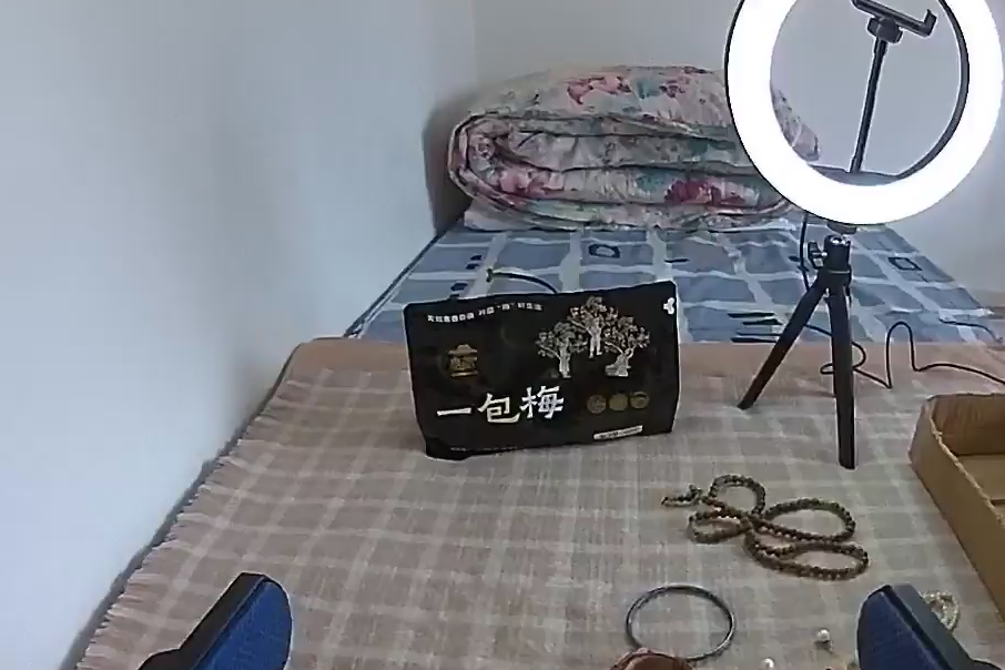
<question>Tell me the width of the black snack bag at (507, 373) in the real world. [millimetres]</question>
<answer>Close to 140 mm.</answer>
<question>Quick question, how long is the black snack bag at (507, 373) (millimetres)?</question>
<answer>Maybe 235 mm.</answer>
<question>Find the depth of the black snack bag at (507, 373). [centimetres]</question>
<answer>It's roughly 59.1 cm from the lens.</answer>
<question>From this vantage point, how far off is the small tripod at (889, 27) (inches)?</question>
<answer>Its depth is about 17.4 in.</answer>
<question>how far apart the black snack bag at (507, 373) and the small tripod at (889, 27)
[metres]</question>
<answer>I get 0.434 m.</answer>
